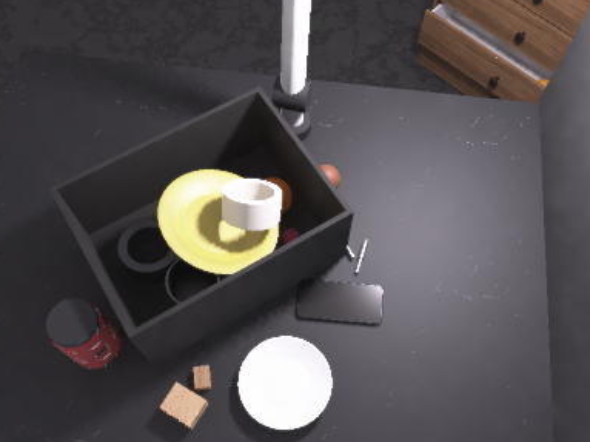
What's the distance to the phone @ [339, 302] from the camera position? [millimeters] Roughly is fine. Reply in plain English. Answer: Estimated at 1075mm.
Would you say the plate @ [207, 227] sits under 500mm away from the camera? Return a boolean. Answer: False
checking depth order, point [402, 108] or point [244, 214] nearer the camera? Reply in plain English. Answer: point [244, 214]
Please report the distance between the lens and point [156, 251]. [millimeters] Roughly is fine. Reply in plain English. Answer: Roughly 1127mm from the viewpoint.
